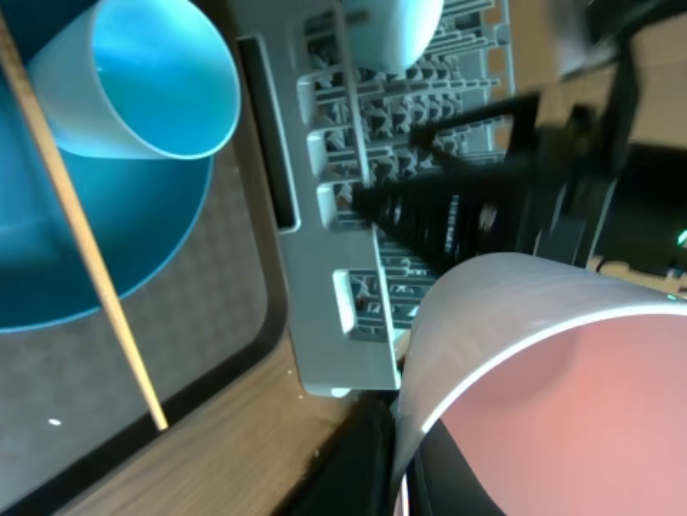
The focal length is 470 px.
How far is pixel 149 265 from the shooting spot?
0.259 meters

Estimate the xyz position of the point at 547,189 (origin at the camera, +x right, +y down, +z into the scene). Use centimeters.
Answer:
(7.3, -2.4, 16.0)

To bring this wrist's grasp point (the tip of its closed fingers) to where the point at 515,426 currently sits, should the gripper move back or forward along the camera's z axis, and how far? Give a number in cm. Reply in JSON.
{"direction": "forward", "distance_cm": 3.6}

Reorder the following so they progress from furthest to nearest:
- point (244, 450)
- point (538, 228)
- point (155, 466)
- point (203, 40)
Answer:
point (244, 450) > point (155, 466) > point (203, 40) > point (538, 228)

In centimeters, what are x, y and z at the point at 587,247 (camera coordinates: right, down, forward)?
(9.3, -0.4, 16.9)

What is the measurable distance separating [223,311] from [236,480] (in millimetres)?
138

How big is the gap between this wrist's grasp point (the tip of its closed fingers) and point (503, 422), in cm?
5.4

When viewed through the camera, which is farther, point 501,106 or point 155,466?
point 155,466

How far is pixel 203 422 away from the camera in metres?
0.352

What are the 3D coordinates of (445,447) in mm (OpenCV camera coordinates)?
(16, 29, 70)

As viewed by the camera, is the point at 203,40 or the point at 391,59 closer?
the point at 203,40

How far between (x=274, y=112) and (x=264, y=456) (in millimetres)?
283

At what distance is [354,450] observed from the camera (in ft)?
0.233

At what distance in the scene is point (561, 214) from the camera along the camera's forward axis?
165mm

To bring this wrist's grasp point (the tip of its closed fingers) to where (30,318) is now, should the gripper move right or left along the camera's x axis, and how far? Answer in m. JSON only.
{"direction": "left", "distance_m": 0.143}

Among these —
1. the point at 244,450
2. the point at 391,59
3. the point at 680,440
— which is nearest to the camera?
the point at 680,440

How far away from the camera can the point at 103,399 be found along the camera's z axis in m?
0.288

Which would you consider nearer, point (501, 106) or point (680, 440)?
point (680, 440)

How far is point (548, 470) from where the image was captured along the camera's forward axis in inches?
4.78

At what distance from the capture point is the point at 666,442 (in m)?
0.110

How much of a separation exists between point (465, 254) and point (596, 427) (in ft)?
0.257

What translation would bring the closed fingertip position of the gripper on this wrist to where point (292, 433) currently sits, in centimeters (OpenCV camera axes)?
(-5.5, 12.8, 34.0)

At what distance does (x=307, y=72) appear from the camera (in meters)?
0.343

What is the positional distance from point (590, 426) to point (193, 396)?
278mm

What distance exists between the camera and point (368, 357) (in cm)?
39.3

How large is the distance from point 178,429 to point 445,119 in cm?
25.9

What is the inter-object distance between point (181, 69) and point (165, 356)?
181 mm
